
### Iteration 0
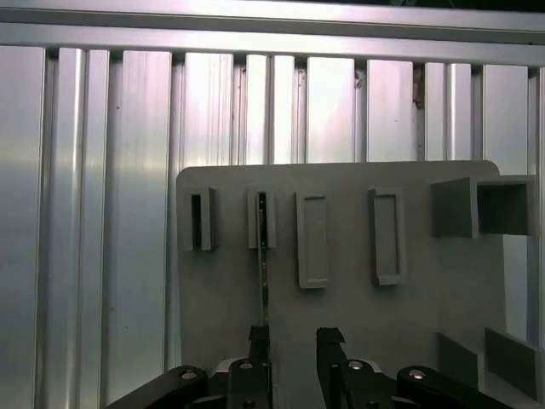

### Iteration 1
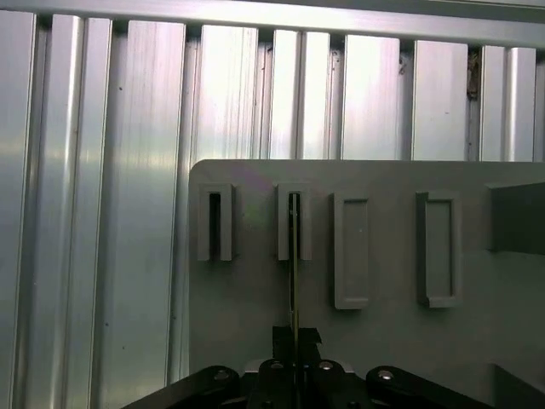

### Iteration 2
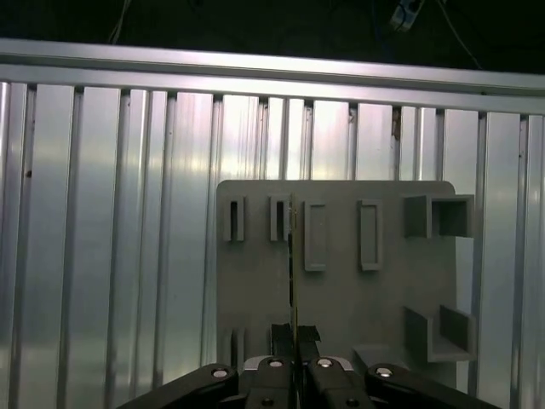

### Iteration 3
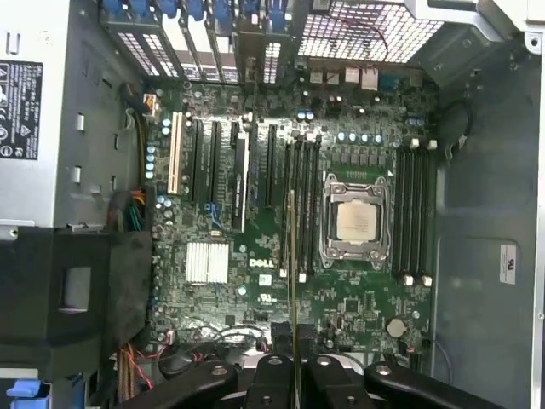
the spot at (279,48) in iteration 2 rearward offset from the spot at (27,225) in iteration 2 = 31.3 inches.
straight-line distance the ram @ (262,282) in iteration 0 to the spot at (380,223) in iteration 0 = 3.1 inches.
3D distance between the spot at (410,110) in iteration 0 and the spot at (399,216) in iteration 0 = 2.9 inches.
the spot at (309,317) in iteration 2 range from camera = 11.1 inches.
